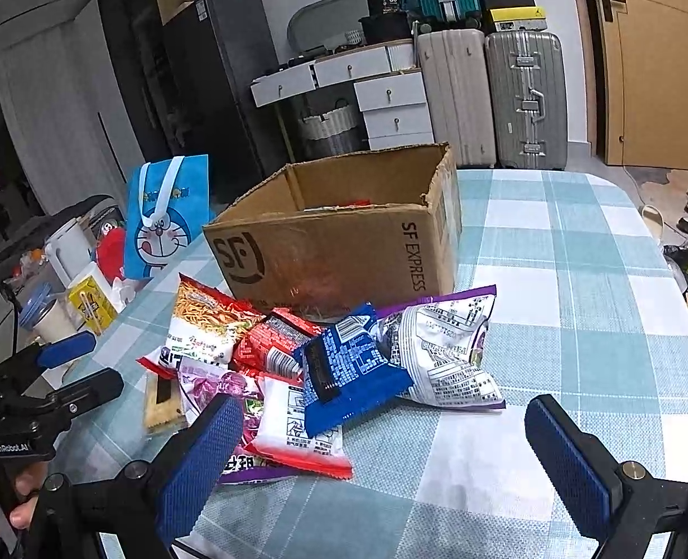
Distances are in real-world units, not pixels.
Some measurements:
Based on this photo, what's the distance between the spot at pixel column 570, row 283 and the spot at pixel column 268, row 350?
11.1 inches
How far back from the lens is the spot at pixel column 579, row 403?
7.2 inches
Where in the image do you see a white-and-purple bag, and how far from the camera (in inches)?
column 444, row 352, 8.1 inches
